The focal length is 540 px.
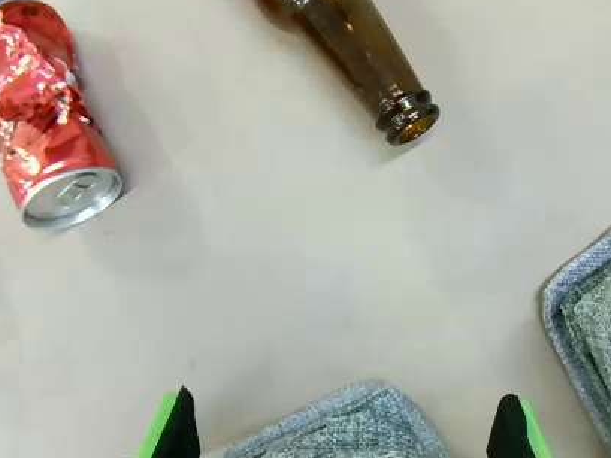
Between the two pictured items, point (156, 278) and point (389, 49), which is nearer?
point (389, 49)

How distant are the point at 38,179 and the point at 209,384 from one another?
0.403 feet

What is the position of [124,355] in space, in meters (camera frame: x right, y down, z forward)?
(-0.089, 0.061, 0.251)

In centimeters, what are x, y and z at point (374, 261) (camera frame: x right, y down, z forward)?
(3.1, 1.4, 24.1)

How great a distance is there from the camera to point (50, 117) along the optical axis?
0.23 metres

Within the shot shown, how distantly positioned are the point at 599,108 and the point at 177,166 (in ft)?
0.69

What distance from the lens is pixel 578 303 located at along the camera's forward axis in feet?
0.62

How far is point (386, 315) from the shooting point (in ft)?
0.77

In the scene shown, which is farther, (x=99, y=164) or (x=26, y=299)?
(x=26, y=299)

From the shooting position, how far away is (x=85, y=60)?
0.28 metres

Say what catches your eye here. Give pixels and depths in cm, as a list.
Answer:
- shiny red can (45,114): 23.3 cm

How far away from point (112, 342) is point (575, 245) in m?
0.23

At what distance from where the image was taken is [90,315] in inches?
10.11

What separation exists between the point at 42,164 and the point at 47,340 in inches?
3.77

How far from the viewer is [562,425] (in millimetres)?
215

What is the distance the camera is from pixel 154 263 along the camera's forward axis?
25.6cm

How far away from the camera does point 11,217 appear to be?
0.28m
